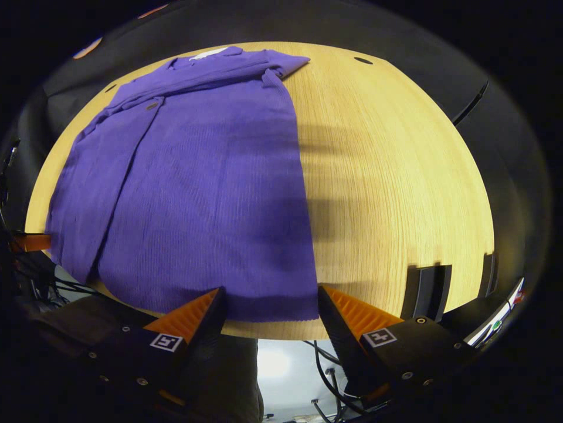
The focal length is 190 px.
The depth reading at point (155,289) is 12.5 cm.
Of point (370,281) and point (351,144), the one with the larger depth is point (351,144).
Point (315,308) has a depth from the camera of 13.5 cm.
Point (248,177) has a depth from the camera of 16.2 cm.
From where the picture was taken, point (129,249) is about 13.2 cm away.
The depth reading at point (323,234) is 15.6 cm.
